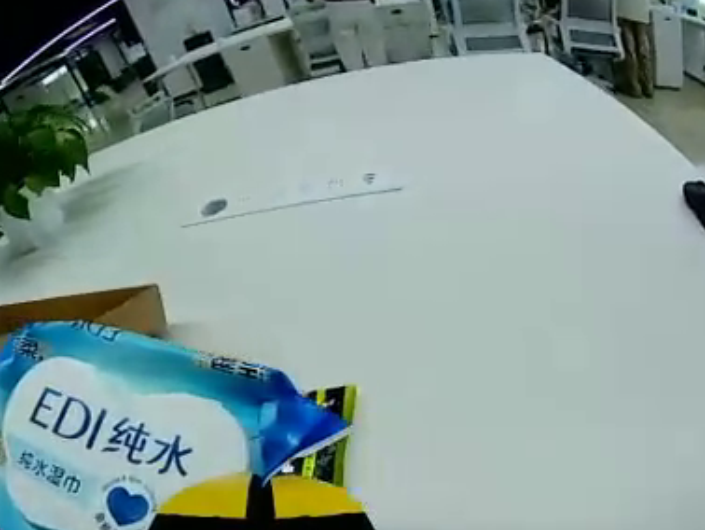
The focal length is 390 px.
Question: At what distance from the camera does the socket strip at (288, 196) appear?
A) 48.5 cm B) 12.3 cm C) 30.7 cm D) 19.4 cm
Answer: A

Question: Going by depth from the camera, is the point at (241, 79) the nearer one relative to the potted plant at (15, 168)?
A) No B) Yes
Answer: A

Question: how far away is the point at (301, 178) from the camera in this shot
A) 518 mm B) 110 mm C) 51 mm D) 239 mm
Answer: A

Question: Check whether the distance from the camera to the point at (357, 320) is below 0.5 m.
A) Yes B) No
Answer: A

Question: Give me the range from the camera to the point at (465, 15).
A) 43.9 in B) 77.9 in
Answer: B

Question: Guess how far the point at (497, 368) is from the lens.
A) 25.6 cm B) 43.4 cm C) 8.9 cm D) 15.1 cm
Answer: A

